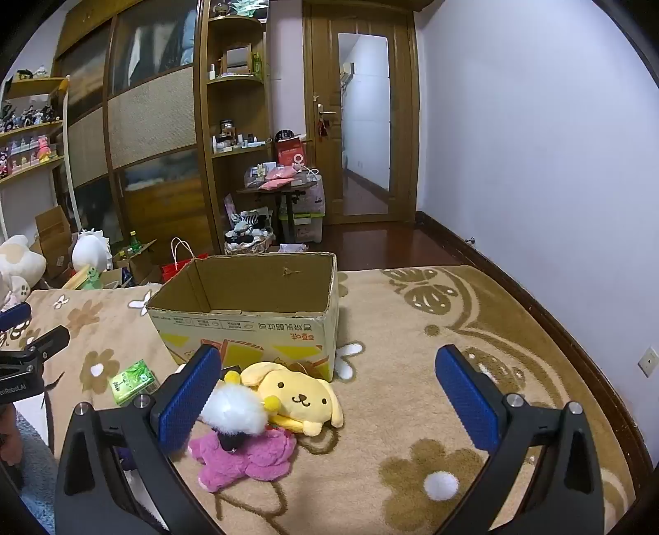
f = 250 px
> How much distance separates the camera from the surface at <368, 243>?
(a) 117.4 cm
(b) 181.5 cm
(b)
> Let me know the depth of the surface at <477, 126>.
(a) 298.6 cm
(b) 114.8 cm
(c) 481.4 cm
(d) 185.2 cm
(b)
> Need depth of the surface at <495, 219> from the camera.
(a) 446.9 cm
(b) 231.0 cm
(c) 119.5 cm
(c)
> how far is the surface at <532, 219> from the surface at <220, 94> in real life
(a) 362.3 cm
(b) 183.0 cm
(b)
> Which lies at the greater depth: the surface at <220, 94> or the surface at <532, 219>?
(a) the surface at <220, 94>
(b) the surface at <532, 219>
(a)
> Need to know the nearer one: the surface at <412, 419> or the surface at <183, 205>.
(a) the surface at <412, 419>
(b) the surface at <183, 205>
(a)
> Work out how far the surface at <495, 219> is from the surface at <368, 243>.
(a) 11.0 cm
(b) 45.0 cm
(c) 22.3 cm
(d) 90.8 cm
(d)
